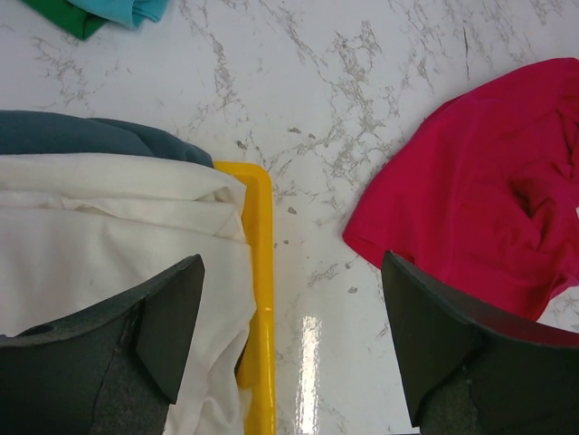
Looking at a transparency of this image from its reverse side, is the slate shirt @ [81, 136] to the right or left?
Right
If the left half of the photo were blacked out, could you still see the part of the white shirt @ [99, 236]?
No
